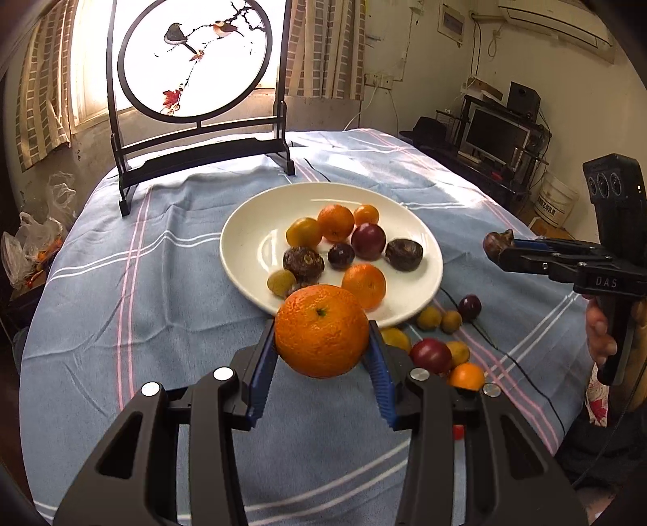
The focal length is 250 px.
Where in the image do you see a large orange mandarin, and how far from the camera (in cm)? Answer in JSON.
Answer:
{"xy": [322, 329], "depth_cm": 9.7}

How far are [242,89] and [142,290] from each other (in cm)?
41.1

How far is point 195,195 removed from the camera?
15.25 inches

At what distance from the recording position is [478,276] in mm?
294

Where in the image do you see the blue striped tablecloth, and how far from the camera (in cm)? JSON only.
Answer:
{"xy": [161, 323], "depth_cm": 20.1}

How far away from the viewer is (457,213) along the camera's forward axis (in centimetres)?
42.6

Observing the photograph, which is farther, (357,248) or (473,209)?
(473,209)

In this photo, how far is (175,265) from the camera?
25.5 cm

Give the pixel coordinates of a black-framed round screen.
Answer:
(197,60)

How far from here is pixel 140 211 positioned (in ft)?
1.115

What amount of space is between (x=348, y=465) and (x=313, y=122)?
133.6 cm

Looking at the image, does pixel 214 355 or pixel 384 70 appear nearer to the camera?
pixel 214 355

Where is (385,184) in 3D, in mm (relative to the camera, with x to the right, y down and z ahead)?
(133, -167, 484)

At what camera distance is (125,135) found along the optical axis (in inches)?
29.49

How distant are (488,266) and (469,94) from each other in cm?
147.7

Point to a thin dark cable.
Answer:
[517, 365]

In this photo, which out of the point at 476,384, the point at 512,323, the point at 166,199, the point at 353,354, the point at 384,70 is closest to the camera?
the point at 353,354

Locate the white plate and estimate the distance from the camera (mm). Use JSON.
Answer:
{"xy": [250, 226], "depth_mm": 302}

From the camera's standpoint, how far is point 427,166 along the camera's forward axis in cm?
58.5

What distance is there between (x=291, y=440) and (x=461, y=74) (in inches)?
80.46

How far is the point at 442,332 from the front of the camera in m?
0.229

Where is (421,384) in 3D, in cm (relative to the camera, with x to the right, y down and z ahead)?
(3.3, 3.9, 7.0)
